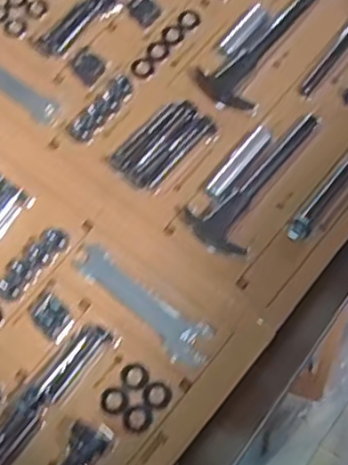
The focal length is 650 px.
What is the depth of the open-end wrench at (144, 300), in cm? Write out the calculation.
Edge pixels: (74, 261), (207, 358)
Actual span across the line of sight ≈ 11.7 cm
Span in the image = sqrt((207 - 74)^2 + (358 - 261)^2) = 165 px
Distance from the camera = focal length * actual span / span in the image = 650 * 11.7 / 165 = 46.1 cm
